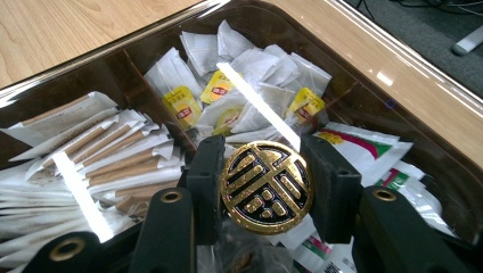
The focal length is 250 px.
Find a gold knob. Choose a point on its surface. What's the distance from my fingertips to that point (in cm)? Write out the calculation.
Where the fingertips would meet: pixel (260, 150), depth ≈ 11.2 cm
Gold knob: pixel (265, 188), depth ≈ 8.3 cm
Ahead = object depth − fingertip depth = 8.3 − 11.2 = -2.9 cm
Right of the fingertips ≈ 0.0 cm
Down from the fingertips ≈ 1.1 cm
Total distance = √(ahead² + right² + down²) = √((-2.9)² + 0.0² + 1.1²) = 3.1 cm
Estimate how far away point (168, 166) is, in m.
0.162
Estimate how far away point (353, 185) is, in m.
0.071
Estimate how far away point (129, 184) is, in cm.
14.7
